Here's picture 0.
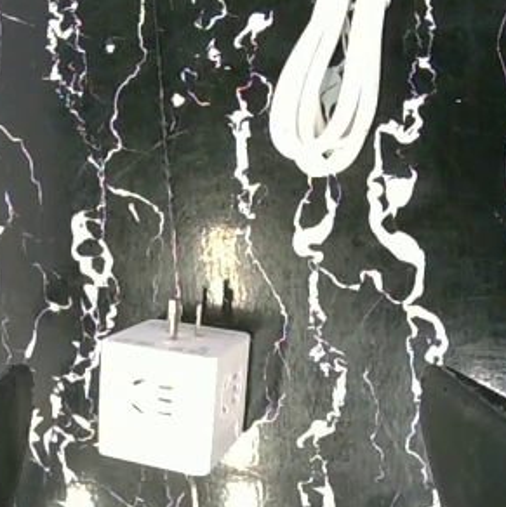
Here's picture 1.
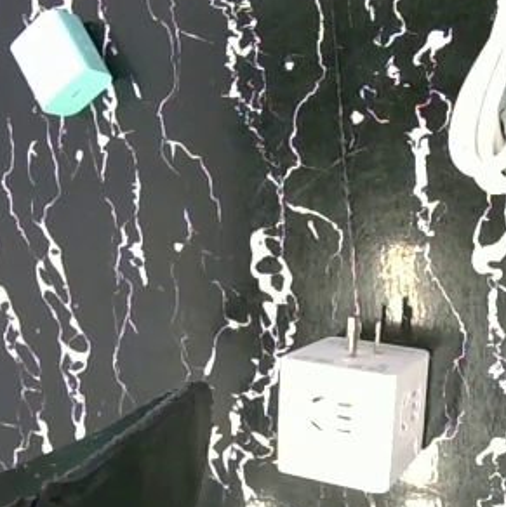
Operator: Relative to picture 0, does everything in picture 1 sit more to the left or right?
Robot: right
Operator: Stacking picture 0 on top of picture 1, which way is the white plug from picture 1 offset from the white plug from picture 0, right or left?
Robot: right
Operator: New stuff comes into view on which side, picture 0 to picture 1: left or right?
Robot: left
